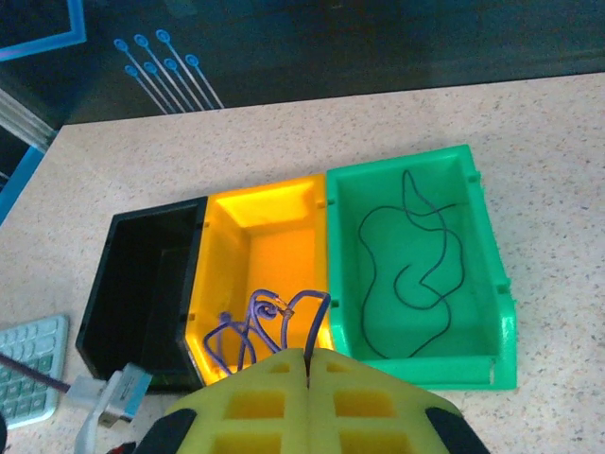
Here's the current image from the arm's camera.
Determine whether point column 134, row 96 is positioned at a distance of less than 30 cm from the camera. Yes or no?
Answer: No
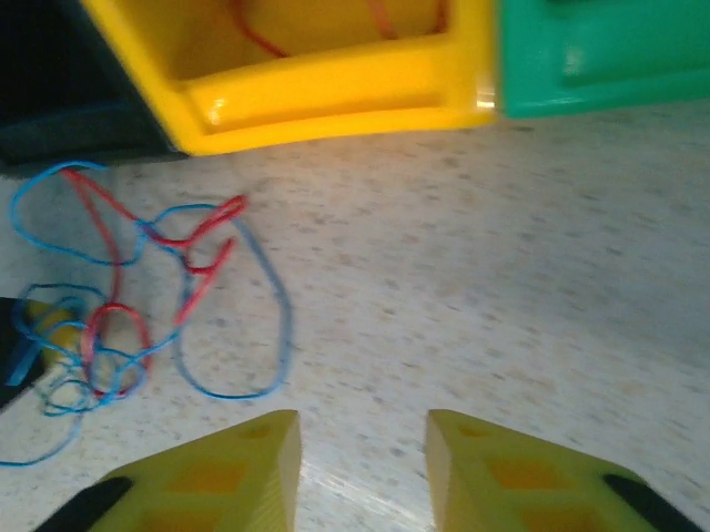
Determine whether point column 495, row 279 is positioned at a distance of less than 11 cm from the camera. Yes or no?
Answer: No
